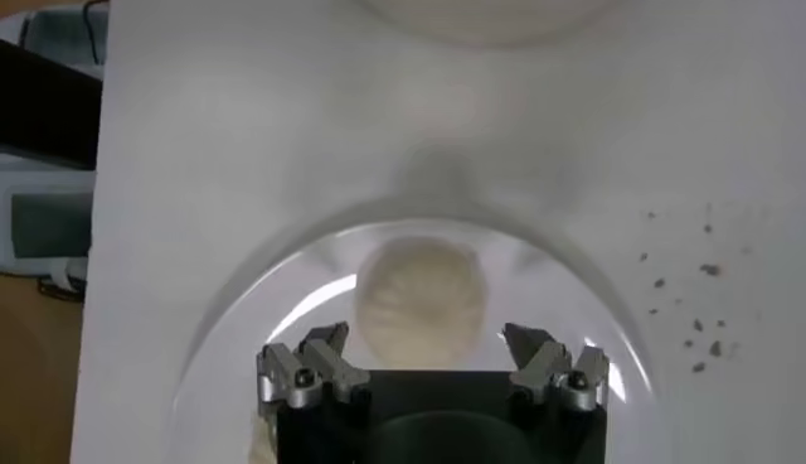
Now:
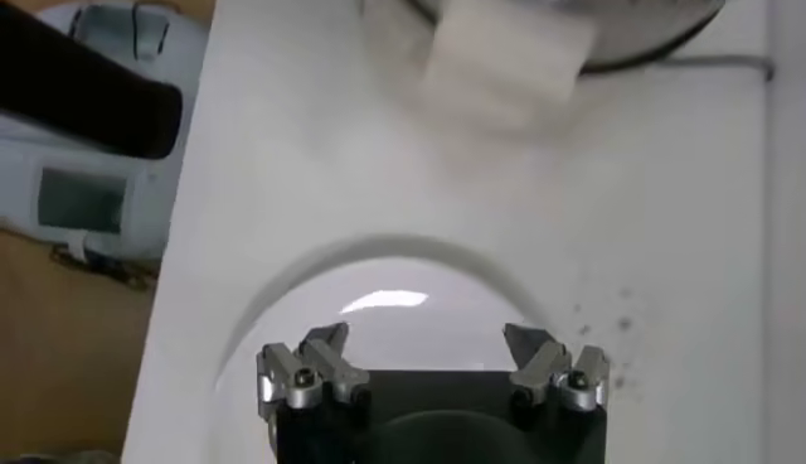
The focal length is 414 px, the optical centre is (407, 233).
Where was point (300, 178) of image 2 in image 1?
[255, 137]
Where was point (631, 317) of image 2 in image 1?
[719, 260]
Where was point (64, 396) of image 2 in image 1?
hidden
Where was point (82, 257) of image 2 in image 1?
[68, 287]
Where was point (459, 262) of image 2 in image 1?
[477, 218]
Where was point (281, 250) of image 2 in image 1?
[242, 233]
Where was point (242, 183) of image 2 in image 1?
[181, 154]
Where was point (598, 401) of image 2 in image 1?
on the gripper
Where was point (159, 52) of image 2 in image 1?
hidden
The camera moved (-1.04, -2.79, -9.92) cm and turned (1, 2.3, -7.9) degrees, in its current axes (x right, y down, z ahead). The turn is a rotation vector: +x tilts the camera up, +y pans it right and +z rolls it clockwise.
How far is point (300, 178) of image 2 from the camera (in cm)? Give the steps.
Match in image 1: (255, 137)
Lens distortion: small
Corrected for the turn = (255, 137) rotated by (-1, -2.3, 7.9) degrees = (251, 122)
Parallax in y = 122 - 178 = -56 px
Pixels from centre = 122 - 233 = -111 px
Depth = (focal length * move down - pixels from centre * move ahead) / parallax = (414 * (-2.79) - (-111) * (-9.92)) / (-56) = (-1155.06 - 1101.12) / (-56) = -2256.18 / (-56) = 40.3 cm
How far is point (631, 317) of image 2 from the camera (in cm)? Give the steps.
Match in image 1: (719, 260)
Lens distortion: small
Corrected for the turn = (719, 260) rotated by (-1, -2.3, 7.9) degrees = (687, 307)
Parallax in x = 687 - 631 = 56 px
Pixels from centre = 687 - 407 = 280 px
Depth = (focal length * move right - pixels from centre * move ahead) / parallax = (414 * (-1.04) - 280 * (-9.92)) / 56 = (-430.56 - (-2777.6)) / 56 = 2347.04 / 56 = 41.9 cm
